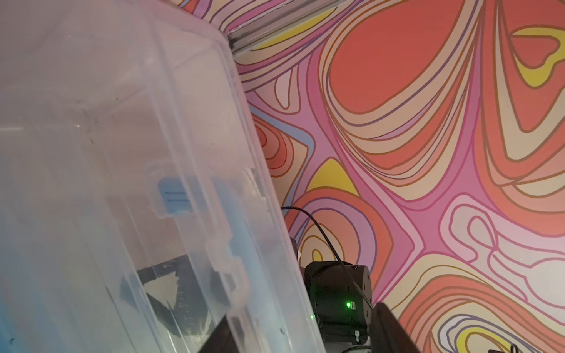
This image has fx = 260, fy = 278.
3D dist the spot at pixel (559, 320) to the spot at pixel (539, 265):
9.6 centimeters.
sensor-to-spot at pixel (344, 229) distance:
55.7 centimeters.
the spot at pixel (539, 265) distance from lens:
41.2 centimeters.
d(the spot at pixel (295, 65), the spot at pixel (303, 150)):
17.4 centimeters.
